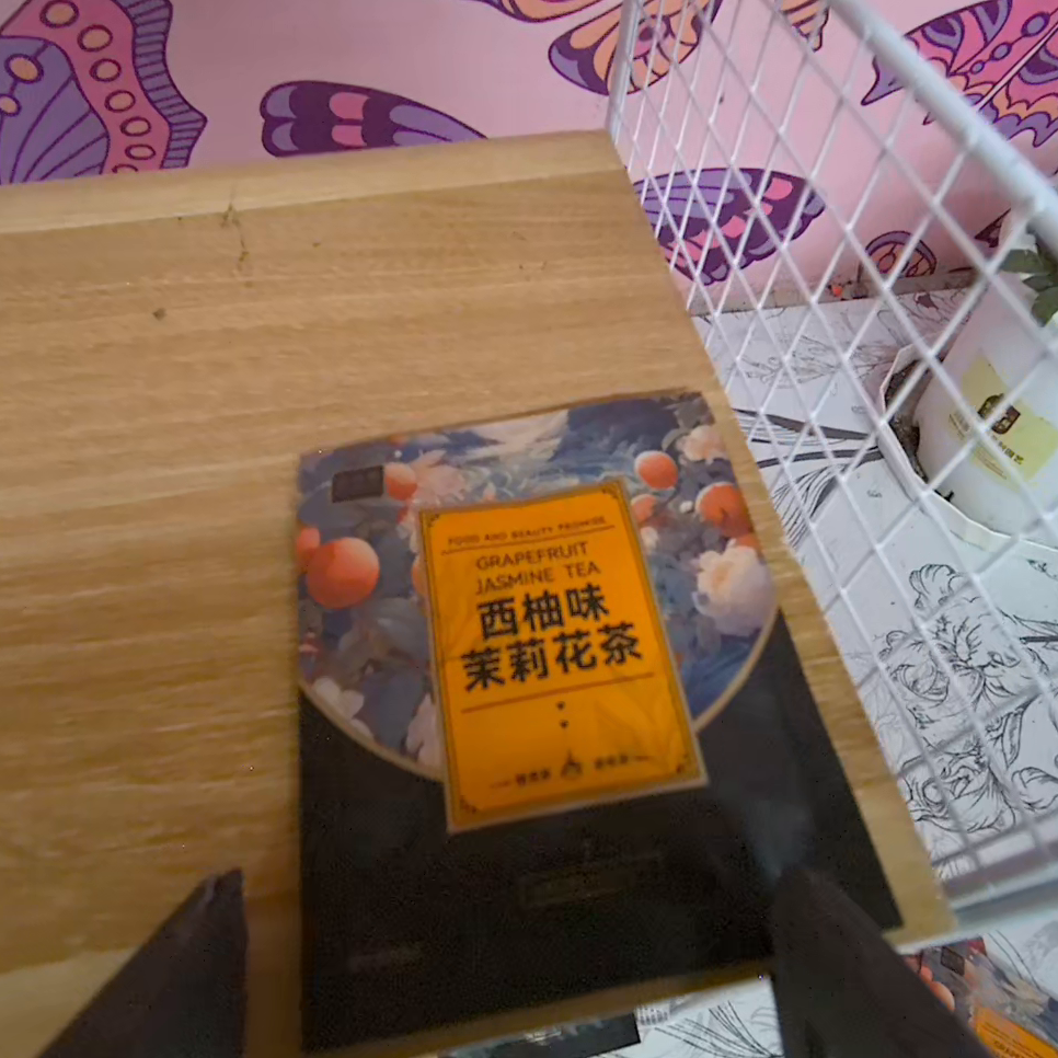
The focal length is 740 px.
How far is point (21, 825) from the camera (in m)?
0.11
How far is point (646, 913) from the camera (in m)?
0.10
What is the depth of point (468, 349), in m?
0.16
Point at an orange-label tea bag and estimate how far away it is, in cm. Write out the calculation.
Position in the image: (554, 667)
Endpoints: (527, 501), (577, 804)
Size in pixels = sqrt((577 - 527)**2 + (804 - 501)**2) = 307 px
Physical size ~ 4.9 cm
Depth = focal length * physical size / size in pixels = 740 * 4.9 / 307 = 11.8 cm
